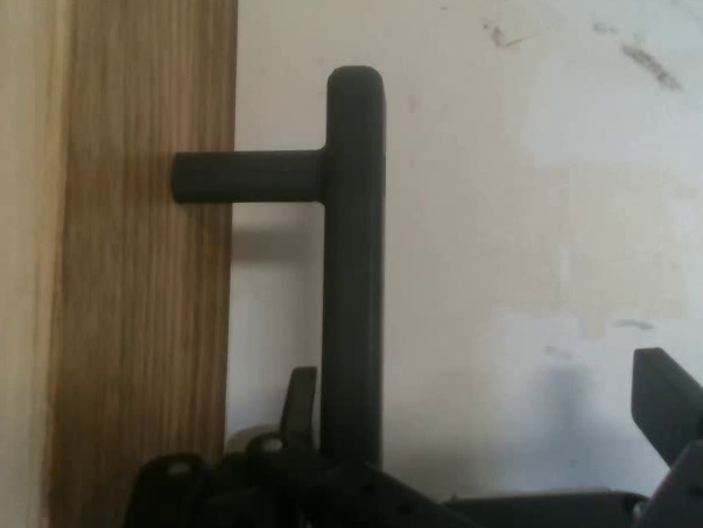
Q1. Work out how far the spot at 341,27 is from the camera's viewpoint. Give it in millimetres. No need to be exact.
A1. 249 mm.

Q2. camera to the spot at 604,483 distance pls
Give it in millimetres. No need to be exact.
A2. 223 mm.

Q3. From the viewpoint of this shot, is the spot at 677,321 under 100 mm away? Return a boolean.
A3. False

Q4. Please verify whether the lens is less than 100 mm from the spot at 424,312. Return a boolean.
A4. False

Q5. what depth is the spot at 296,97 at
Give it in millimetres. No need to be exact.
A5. 248 mm.

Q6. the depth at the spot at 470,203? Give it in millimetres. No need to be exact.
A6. 237 mm.

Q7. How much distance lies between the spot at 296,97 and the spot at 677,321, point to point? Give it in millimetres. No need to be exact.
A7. 146 mm.

